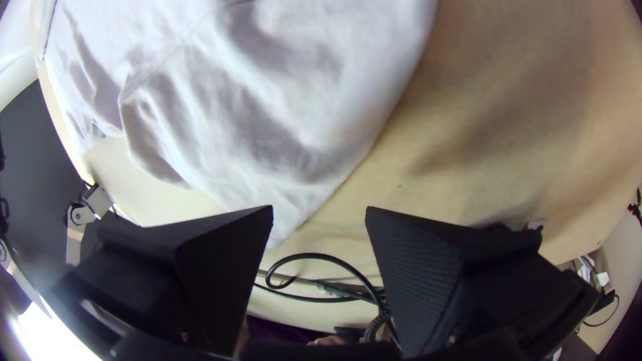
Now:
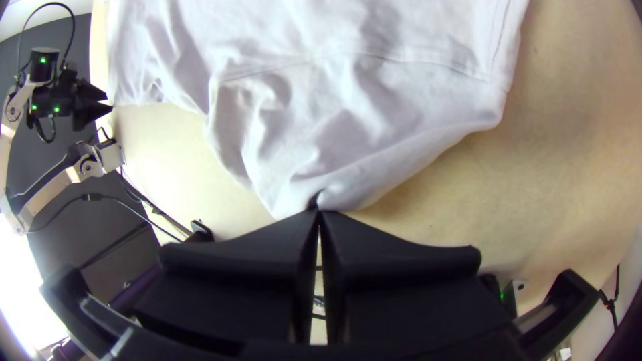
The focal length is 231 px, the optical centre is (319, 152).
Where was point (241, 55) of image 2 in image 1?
[132, 67]
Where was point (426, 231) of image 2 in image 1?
[398, 193]
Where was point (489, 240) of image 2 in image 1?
[485, 186]
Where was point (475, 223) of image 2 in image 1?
[460, 170]
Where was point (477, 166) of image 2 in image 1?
[436, 96]
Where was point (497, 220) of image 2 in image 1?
[488, 160]
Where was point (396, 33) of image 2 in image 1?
out of view
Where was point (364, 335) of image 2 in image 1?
on the gripper
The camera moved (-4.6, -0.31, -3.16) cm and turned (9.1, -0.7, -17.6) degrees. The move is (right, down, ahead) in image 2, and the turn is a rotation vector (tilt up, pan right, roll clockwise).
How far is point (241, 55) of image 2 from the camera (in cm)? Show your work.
Match in image 1: (132, 67)
Lens distortion: too large to triangulate
Depth by eye ≈ 15.0 cm
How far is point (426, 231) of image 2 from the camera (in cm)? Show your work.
Match in image 1: (398, 193)
Lens distortion: too large to triangulate
Depth by eye ≈ 15.5 cm
